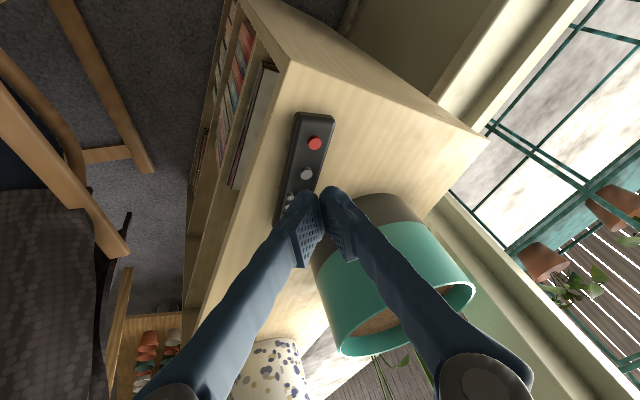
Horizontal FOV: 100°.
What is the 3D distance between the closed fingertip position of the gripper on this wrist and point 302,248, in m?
0.040

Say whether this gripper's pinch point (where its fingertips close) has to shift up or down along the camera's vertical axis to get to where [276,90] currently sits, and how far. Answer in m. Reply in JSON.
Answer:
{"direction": "up", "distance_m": 0.114}

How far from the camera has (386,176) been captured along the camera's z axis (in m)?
0.391

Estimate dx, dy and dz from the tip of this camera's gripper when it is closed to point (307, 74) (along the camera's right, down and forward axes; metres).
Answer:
(-0.013, -0.125, 0.082)

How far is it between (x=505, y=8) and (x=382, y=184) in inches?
14.50

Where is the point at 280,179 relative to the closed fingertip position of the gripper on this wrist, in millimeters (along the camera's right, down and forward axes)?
(-49, -31, 154)

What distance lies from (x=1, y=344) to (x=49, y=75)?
0.747 metres

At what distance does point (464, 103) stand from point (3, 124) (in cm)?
85.2

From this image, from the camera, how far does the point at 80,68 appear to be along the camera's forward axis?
32.79 inches

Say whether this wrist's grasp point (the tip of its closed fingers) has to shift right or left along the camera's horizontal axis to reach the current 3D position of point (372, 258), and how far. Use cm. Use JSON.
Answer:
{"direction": "right", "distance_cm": 2.1}

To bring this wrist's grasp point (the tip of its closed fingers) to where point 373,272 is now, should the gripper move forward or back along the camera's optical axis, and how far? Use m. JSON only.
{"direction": "back", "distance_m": 0.058}

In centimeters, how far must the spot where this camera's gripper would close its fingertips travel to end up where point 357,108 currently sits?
16.9

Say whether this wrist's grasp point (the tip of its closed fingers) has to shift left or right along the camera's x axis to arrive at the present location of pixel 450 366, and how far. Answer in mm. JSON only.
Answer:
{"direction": "right", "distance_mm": 30}

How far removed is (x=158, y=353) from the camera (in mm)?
1592

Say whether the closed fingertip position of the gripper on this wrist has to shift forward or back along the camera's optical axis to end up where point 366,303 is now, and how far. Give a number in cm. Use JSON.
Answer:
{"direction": "forward", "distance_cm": 12.5}

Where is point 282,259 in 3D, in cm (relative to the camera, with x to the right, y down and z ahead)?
(-1.8, 2.8, 13.0)

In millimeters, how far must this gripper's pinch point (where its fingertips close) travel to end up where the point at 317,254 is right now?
225

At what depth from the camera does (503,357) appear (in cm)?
6.7

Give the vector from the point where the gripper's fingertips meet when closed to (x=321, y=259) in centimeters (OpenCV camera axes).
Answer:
(0.1, 7.7, 20.2)

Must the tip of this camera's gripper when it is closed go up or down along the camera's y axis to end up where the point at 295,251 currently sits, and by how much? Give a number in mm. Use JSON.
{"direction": "down", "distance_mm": 21}
